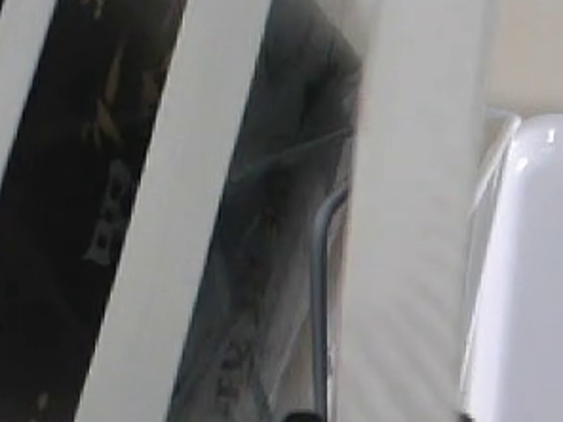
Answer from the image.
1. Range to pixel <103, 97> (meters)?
0.220
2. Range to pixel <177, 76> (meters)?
0.190
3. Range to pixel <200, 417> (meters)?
0.192
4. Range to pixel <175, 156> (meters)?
0.186
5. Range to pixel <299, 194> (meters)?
0.230
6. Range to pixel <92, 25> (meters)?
0.211
